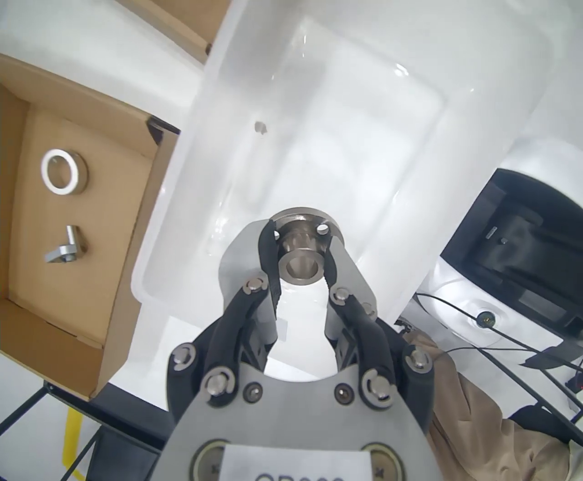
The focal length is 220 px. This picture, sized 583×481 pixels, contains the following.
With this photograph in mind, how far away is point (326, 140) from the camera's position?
0.724ft

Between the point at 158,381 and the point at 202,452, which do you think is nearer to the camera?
the point at 202,452

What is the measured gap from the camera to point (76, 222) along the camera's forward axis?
24.8 cm

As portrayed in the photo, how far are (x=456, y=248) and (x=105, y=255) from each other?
795mm

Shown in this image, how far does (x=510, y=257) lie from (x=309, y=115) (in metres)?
0.739

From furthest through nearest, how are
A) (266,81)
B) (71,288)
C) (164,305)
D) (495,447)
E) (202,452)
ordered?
(495,447) > (71,288) > (266,81) > (164,305) > (202,452)

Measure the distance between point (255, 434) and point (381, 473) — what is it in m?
0.032

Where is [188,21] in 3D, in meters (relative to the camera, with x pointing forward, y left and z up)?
(0.190, 0.096, 0.209)

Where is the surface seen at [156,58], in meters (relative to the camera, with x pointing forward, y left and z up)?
(0.200, 0.131, 0.180)

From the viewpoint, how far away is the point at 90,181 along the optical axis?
0.773ft

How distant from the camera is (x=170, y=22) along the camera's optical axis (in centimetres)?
14.4

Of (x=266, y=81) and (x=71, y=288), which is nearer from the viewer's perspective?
(x=266, y=81)

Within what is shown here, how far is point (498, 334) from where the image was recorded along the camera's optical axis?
0.546 m

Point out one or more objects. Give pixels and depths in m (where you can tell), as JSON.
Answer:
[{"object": "clear plastic bin", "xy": [410, 150]}, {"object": "flanged metal bushing", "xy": [288, 268], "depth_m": 0.135}]

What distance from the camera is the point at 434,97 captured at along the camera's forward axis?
208mm

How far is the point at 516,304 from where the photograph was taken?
0.550 meters

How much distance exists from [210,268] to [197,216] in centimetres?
7.1

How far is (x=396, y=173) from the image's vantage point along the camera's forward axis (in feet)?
0.752
